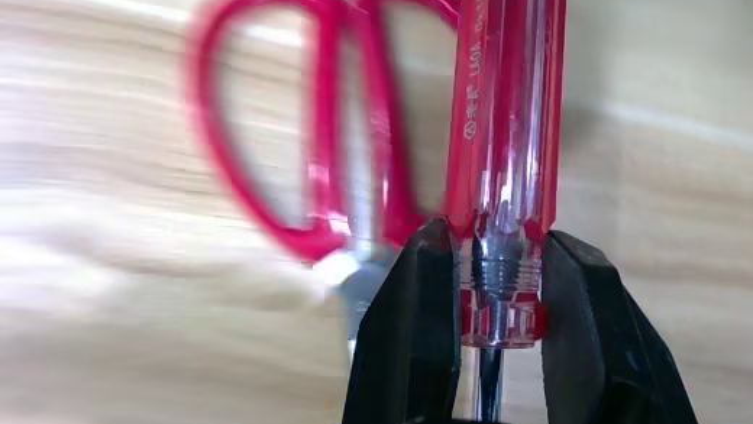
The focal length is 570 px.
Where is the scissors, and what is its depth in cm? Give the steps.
Pixel: (326, 242)
Endpoints: (203, 136), (410, 171)
Size in the image = √((410 − 203)² + (171 − 136)²) = 210 px
Physical size ≈ 6.0 cm
Distance = focal length × physical size / size in the image = 570 × 6.0 / 210 = 16.3 cm
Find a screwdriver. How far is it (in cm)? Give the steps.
Pixel: (500, 206)
Endpoints: (448, 170), (556, 175)
Size in the image = √((556 − 448)² + (175 − 170)²) = 108 px
Physical size ≈ 2.5 cm
Distance = focal length × physical size / size in the image = 570 × 2.5 / 108 = 13.2 cm
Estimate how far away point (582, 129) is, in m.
0.19
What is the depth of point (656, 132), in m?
0.20
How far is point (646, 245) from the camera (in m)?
0.19
